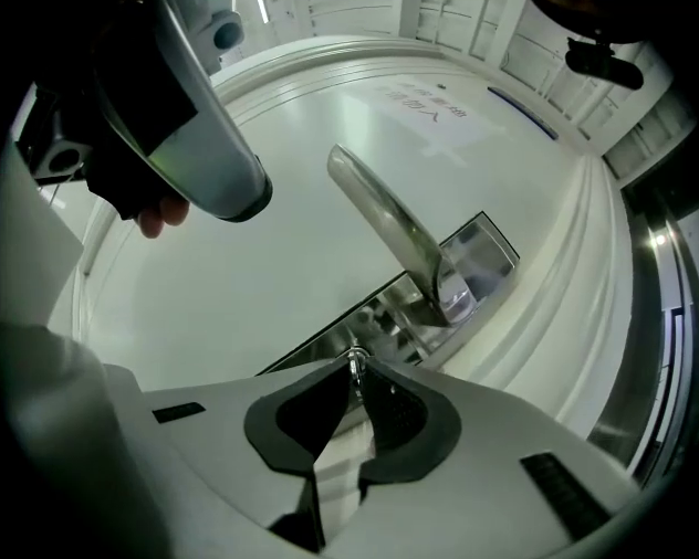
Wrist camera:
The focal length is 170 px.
As for point (481, 361) and point (442, 179), the farther away is point (442, 179).
Looking through the camera, point (222, 242) is about 17.3 centimeters away.
Point (402, 333) sits 12.5 centimeters from the camera.
When point (196, 285) and point (409, 337) are compared by camera distance, the farther is point (196, 285).
The real-world distance between point (481, 361) and point (222, 242) is approximately 28.3 centimeters.
Point (394, 240) sits 8.8 centimeters from the camera.
The distance of point (402, 333) from point (394, 240) is about 7.6 centimeters.
